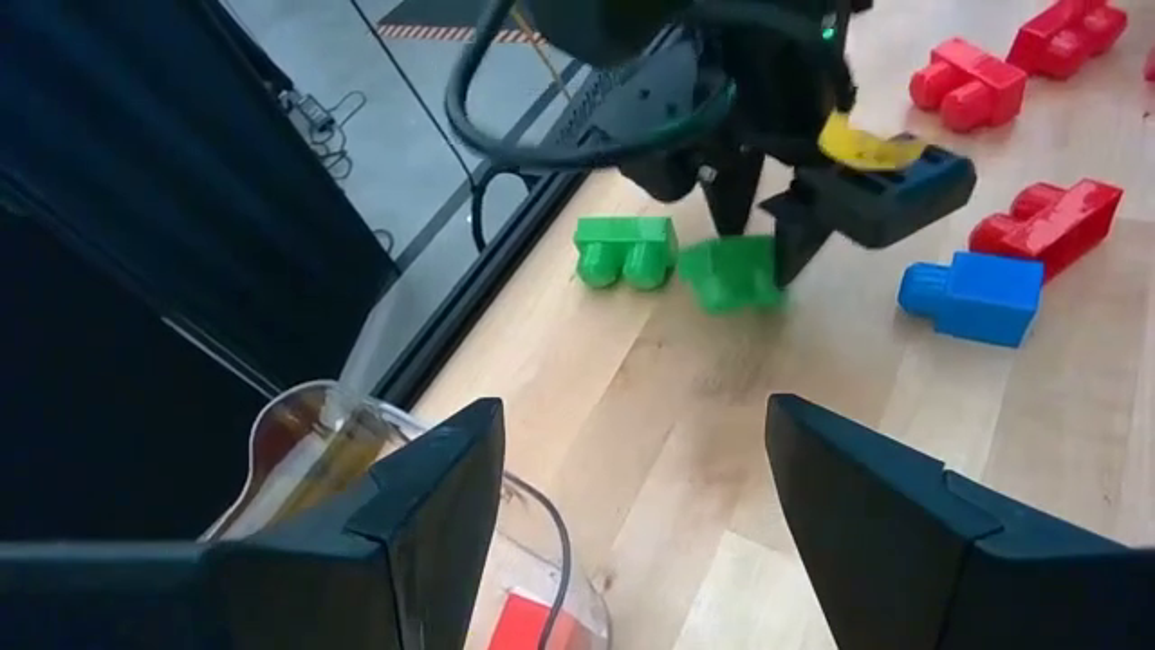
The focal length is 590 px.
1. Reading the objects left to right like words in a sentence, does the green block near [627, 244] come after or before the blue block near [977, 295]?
Before.
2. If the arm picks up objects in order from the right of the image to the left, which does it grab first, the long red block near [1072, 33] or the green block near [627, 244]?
The long red block.
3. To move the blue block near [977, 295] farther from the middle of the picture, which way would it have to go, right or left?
Right.
